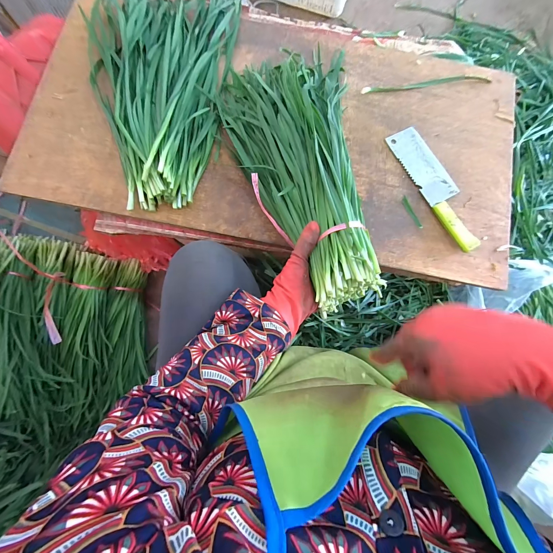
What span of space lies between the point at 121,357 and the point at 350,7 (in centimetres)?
147.0

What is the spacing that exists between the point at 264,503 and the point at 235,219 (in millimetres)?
393

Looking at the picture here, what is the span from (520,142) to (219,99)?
28.40 inches

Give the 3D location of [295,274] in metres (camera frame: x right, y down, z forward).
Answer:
(0.025, -0.003, 0.363)

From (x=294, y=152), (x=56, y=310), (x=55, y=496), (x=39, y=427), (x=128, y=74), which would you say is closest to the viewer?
(x=55, y=496)

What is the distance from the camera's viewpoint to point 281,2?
3.359 feet

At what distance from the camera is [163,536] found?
13.2cm

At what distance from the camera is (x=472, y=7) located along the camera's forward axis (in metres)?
1.066

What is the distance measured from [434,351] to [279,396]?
0.150m

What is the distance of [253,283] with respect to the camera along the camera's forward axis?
1.391 ft

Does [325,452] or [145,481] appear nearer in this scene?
[145,481]

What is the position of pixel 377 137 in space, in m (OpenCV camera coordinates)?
(0.191, -0.263, 0.507)

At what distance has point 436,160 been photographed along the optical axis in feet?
1.639

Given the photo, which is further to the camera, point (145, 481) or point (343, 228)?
point (343, 228)

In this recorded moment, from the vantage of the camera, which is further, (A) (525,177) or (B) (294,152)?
(A) (525,177)

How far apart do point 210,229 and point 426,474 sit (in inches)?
16.37

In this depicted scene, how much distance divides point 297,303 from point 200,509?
239 millimetres

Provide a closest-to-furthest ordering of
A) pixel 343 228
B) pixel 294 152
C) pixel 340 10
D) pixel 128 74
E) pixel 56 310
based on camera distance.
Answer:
1. pixel 343 228
2. pixel 294 152
3. pixel 128 74
4. pixel 56 310
5. pixel 340 10

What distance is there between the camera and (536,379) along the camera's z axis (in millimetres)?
186

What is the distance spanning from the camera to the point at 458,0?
1066 mm

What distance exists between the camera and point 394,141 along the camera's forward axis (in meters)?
0.505

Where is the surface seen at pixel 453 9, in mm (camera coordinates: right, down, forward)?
(700, -1052, 1058)

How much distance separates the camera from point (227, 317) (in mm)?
335
